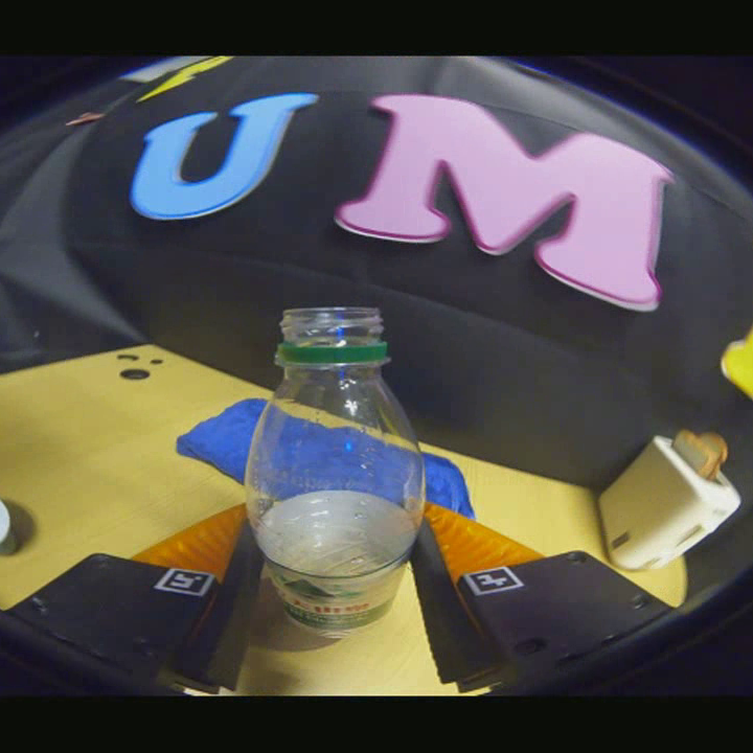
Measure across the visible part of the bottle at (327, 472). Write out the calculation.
True size ~ 6.0 cm
Endpoints: (246, 472), (424, 472)
Apparent size = 424 - 246 = 178 px
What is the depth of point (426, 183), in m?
0.284
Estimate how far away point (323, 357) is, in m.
0.097
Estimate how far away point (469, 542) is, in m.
0.099
